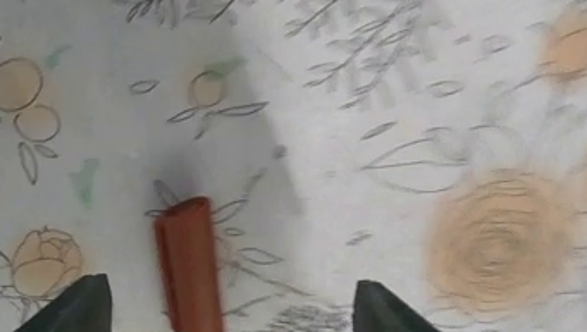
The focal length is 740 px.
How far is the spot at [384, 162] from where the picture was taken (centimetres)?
18.4 cm
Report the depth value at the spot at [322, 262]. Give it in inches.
7.5 in
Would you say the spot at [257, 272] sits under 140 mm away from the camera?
no
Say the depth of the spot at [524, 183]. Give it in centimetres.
19.4 cm
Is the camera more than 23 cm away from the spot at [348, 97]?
no
